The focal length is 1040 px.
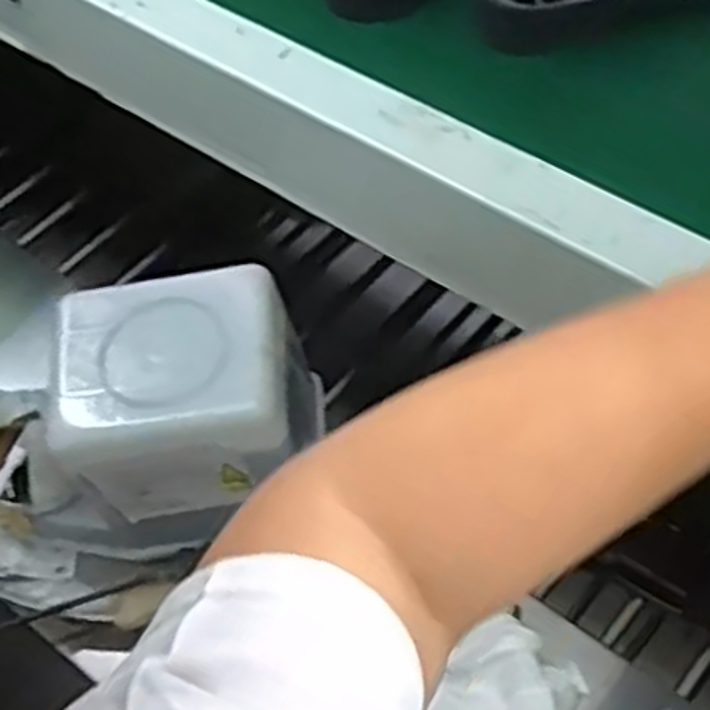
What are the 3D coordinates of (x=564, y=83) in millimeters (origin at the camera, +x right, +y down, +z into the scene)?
(126, -160, 628)

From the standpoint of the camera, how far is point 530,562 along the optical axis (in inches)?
13.46

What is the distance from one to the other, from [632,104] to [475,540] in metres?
0.390

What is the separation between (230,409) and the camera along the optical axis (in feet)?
2.311

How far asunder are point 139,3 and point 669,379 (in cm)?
44.7

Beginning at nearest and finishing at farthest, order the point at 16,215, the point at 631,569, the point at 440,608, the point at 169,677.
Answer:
the point at 169,677
the point at 440,608
the point at 631,569
the point at 16,215

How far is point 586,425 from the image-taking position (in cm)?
32.9

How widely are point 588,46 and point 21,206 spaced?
3.287ft

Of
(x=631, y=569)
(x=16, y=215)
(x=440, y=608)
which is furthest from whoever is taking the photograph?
(x=16, y=215)

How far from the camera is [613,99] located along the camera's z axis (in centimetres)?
62.3

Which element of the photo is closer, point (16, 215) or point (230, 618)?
point (230, 618)

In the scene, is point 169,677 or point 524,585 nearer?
point 169,677

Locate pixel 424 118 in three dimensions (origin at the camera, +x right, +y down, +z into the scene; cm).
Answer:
(3.7, -12.0, 54.7)

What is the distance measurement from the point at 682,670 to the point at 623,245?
0.389 metres

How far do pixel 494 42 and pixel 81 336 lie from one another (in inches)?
12.93

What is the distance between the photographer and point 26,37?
76.6 centimetres

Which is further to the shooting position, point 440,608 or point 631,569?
point 631,569

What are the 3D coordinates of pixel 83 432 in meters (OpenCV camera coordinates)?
(-0.173, 0.051, 0.688)

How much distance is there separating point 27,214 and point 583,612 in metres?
0.981

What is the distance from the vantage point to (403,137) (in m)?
0.544

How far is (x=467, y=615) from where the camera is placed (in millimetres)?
341

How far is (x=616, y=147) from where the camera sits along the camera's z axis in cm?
64.0

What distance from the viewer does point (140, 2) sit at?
0.655 m
